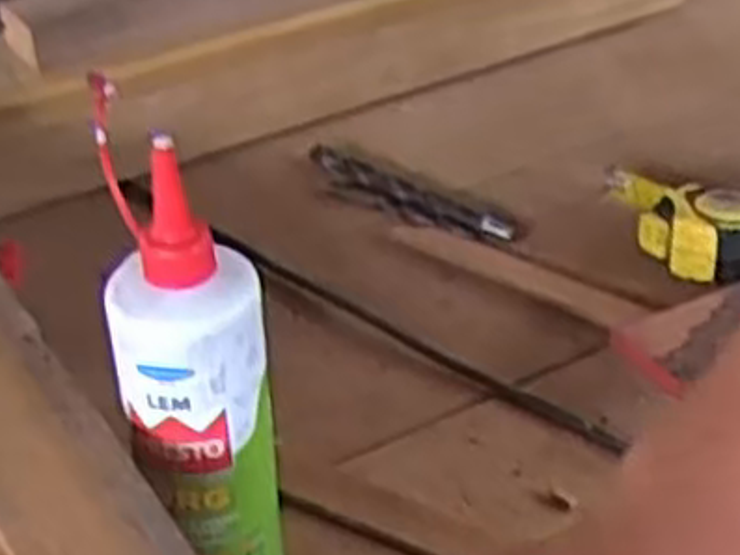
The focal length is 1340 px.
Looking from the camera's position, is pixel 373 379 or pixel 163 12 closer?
pixel 373 379

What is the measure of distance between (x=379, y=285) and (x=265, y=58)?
229 mm

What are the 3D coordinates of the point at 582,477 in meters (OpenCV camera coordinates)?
(0.114, 0.108, 0.723)

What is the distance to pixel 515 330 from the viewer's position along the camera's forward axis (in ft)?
2.774

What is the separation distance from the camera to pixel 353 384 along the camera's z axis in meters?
0.796

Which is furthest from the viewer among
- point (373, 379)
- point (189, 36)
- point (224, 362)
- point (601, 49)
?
point (601, 49)

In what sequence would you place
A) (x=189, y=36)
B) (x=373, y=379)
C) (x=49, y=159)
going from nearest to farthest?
(x=373, y=379), (x=49, y=159), (x=189, y=36)

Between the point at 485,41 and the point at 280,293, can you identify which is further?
the point at 485,41

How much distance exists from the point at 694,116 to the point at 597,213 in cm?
19.4

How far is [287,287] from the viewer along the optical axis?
0.863 meters

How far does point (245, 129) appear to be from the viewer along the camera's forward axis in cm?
103.9

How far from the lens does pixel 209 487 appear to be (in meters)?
0.599

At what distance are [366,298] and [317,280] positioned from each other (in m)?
0.038

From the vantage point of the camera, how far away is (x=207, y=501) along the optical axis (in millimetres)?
604

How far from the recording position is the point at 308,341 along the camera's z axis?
0.817 meters

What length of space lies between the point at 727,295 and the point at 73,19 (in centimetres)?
49.8

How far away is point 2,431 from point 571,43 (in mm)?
688

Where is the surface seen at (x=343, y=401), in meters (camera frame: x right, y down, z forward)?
(-0.015, 0.073, 0.788)

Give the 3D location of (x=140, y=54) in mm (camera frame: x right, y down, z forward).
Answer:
(-168, -163, 989)

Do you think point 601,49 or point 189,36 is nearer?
point 189,36

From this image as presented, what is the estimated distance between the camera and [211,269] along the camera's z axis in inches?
22.15

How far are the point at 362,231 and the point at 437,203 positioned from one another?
0.062m

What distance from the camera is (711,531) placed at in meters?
0.308
